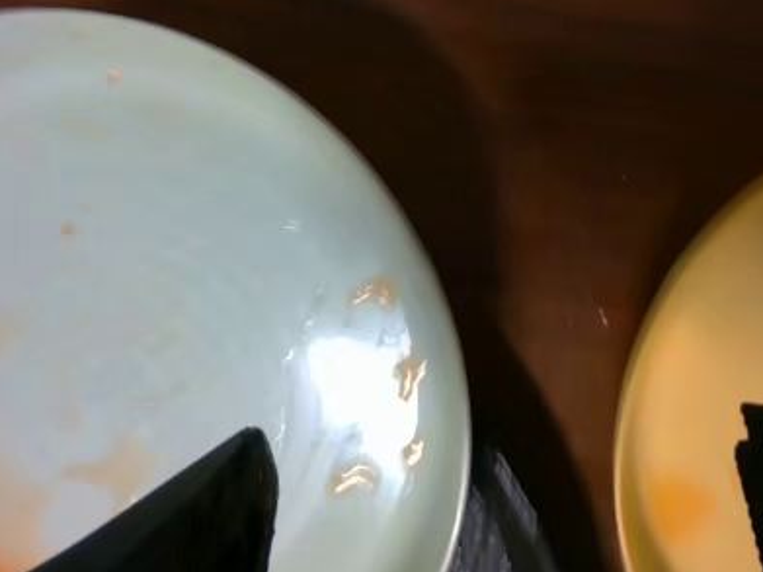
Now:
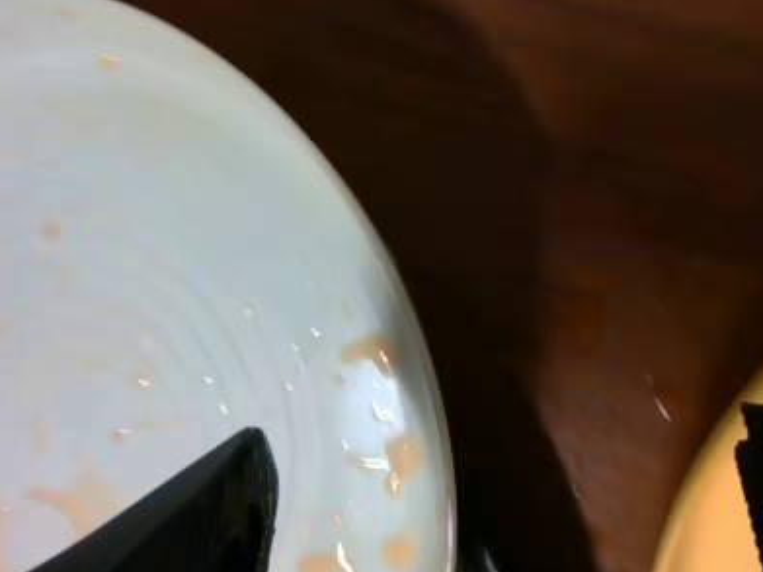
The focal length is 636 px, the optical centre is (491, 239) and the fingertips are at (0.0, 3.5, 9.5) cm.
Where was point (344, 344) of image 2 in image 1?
[350, 289]
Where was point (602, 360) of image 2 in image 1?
[553, 283]
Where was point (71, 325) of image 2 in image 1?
[89, 319]
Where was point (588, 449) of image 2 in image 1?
[550, 362]
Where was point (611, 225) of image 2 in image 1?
[548, 175]
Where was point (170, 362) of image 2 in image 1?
[194, 331]
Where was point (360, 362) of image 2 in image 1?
[365, 301]
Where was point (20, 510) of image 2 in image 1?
[56, 489]
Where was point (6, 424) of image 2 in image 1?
[33, 419]
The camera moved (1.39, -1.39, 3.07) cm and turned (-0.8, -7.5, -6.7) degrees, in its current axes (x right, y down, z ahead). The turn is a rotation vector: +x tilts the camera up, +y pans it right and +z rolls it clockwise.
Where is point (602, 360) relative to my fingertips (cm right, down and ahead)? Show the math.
In image 1: (553, 283)
Lens distortion: small
With the camera's turn undone = (553, 283) rotated by (0.8, 7.5, 6.7) degrees = (633, 287)
Shift in y = 287 - 360 = -73 px
Pixels from centre = 287 - 239 = 48 px
Depth = (focal length * move down - pixels from centre * move ahead) / shift = (636 * (-1.39) - 48 * 3.07) / (-73) = (-884.04 - 147.36) / (-73) = -1031.4 / (-73) = 14.1 cm
Right of the camera = (x - centre x) * depth / focal length = (602 - 491) * 14.1 / 636 = 2.5 cm
Down from the camera = (y - centre y) * depth / focal length = (360 - 239) * 14.1 / 636 = 2.7 cm
Offset = (right, down, depth) - fingertips = (2.5, 2.7, 14.1) - (0.0, 3.5, 9.5) = (2.5, -0.8, 4.6) cm
Would the fingertips close on that exact spot? no
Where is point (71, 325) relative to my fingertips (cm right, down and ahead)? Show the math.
In image 1: (89, 319)
Lens distortion: small
With the camera's turn undone = (89, 319) rotated by (0.8, 7.5, 6.7) degrees = (192, 265)
Shift in x = 192 - 71 = 121 px
Pixels from centre = 192 - 491 = -299 px
Depth = (focal length * move right - pixels from centre * move ahead) / shift = (636 * 1.39 - (-299) * 3.07) / 121 = (884.04 - (-917.93)) / 121 = 1801.97 / 121 = 14.9 cm
Right of the camera ≈ -10.0 cm
Down from the camera ≈ 2.0 cm
Offset = (right, down, depth) - fingertips = (-10.0, 2.0, 14.9) - (0.0, 3.5, 9.5) = (-10.0, -1.5, 5.4) cm
Would the fingertips close on that exact spot? no
